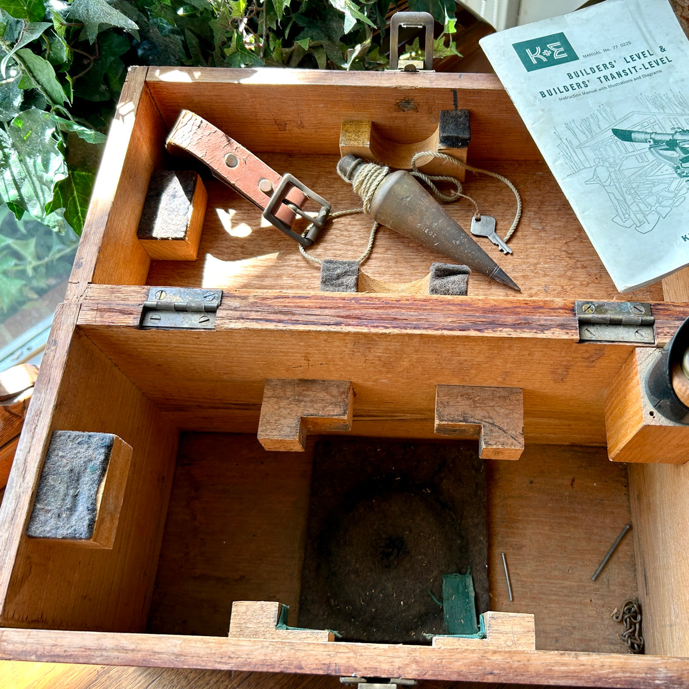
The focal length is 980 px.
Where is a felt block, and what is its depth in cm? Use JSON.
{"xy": [81, 488], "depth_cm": 57.5}
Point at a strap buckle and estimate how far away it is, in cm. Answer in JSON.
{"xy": [296, 210], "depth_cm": 71.3}
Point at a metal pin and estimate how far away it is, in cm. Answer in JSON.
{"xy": [611, 552], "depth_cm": 70.1}
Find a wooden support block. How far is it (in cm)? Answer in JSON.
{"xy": [648, 423], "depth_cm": 58.1}
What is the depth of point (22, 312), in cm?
86.2
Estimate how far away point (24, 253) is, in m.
0.870
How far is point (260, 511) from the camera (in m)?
0.729
